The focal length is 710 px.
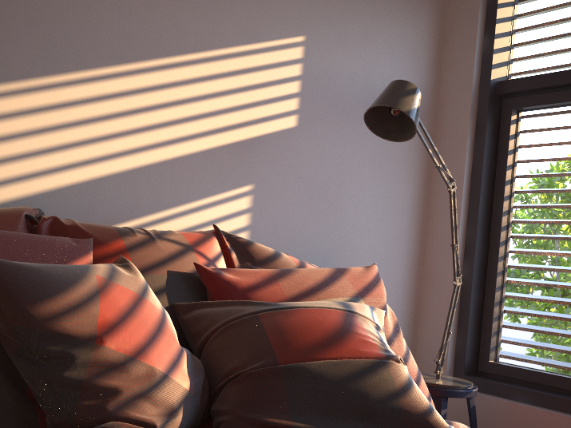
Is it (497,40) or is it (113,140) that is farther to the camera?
(497,40)

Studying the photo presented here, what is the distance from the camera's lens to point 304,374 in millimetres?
1667

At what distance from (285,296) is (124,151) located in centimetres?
79

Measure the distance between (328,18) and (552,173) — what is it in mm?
1204

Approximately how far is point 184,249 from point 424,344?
1.62m

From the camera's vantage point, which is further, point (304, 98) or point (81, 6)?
point (304, 98)

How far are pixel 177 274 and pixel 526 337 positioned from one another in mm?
1809

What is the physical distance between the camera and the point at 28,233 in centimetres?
184

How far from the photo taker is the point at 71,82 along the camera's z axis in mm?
2349

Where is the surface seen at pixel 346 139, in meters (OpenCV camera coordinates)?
(0.27, -0.33, 3.15)

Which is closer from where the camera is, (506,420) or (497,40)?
(506,420)

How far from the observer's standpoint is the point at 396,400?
170 centimetres

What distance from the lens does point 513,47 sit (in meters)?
3.46

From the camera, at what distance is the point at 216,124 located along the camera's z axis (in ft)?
8.91

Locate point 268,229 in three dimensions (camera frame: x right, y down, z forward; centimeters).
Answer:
(-7, 6, 288)

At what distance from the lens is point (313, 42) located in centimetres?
302

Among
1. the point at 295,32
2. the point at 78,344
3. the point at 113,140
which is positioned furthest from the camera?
the point at 295,32

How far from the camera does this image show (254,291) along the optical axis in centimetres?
215

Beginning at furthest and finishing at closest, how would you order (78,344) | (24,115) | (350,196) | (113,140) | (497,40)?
(497,40) > (350,196) > (113,140) > (24,115) > (78,344)

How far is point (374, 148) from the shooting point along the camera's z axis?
3.26 meters

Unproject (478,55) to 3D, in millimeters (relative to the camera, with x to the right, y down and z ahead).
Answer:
(904, -740, 3421)

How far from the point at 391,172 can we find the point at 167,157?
1192 mm

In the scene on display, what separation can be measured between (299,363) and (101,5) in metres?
1.45
